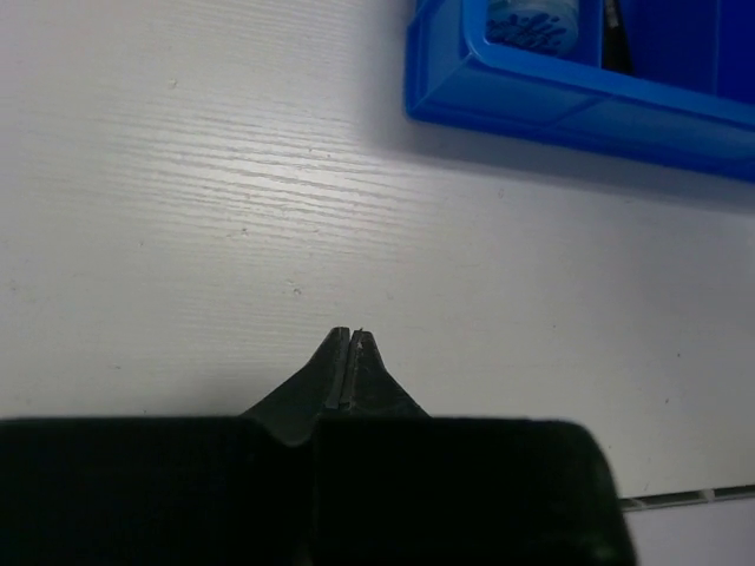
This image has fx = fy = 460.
The separation between the fingertips and the blue tray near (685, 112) measures 8.4 inches.
